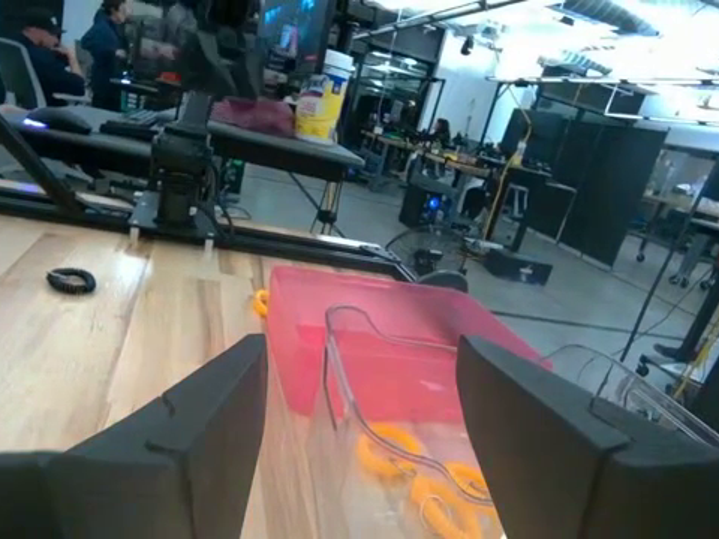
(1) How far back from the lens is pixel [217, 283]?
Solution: 60 centimetres
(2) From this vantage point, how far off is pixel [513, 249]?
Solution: 457 centimetres
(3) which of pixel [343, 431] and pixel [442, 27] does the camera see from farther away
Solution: Pixel [442, 27]
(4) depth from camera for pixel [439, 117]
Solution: 553 centimetres
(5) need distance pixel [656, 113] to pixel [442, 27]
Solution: 238 centimetres
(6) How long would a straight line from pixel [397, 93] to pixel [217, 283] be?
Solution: 533 centimetres
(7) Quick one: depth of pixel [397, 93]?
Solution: 551 centimetres
